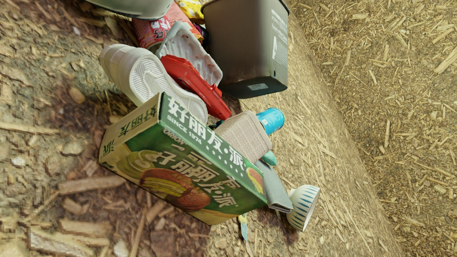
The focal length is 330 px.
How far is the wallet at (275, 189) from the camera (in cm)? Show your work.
Edge pixels: (259, 159), (285, 213)
True size ≈ 14.1 cm
Apparent size = √((285 − 259)² + (213 − 159)²) = 60 px
Depth = focal length × true size / apparent size = 330 × 14.1 / 60 = 77.5 cm
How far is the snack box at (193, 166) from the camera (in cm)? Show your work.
Edge pixels: (119, 121), (265, 204)
True size ≈ 24.6 cm
Apparent size = √((265 − 119)² + (204 − 121)²) = 168 px
Depth = focal length × true size / apparent size = 330 × 24.6 / 168 = 48.3 cm
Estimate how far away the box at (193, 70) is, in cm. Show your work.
Edge pixels: (167, 33), (228, 117)
True size ≈ 19.9 cm
Apparent size = √((228 − 167)² + (117 − 33)²) = 104 px
Depth = focal length × true size / apparent size = 330 × 19.9 / 104 = 63.1 cm
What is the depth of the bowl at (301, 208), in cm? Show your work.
Edge pixels: (311, 185), (295, 228)
True size ≈ 11.5 cm
Apparent size = √((311 − 295)² + (228 − 185)²) = 46 px
Depth = focal length × true size / apparent size = 330 × 11.5 / 46 = 82.5 cm
